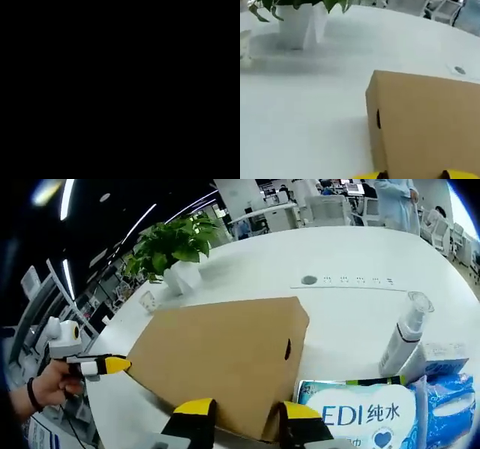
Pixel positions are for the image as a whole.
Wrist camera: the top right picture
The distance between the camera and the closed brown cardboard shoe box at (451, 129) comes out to 12.9 centimetres.
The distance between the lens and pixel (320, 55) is 38.7 centimetres.
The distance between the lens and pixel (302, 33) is 37.5 centimetres.
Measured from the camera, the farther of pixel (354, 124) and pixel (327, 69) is pixel (327, 69).
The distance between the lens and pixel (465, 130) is 12.9 centimetres.
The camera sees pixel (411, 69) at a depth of 38.1 centimetres.
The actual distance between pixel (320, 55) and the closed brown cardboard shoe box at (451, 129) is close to 34.2 centimetres.
